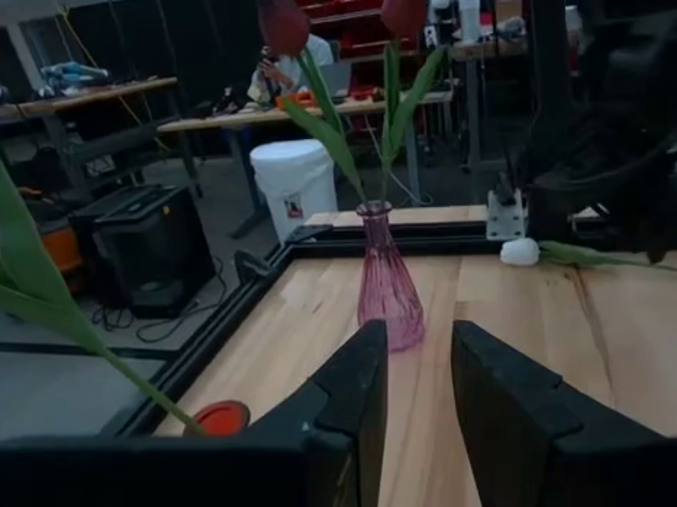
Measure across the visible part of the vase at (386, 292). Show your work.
True size ≈ 15.0 cm
Edge pixels: (374, 202), (395, 351)
Apparent size = √((395 − 374)² + (351 − 202)²) = 150 px
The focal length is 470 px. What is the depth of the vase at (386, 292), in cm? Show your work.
Distance from the camera = focal length × true size ÷ apparent size = 470 × 15.0 ÷ 150 = 47.0 cm
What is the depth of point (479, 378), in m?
0.08
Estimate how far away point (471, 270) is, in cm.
60.6
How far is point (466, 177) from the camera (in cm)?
331.5
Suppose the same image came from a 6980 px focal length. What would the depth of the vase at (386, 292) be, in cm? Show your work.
Distance from the camera = focal length × true size ÷ apparent size = 6980 × 15.0 ÷ 150 = 698.0 cm
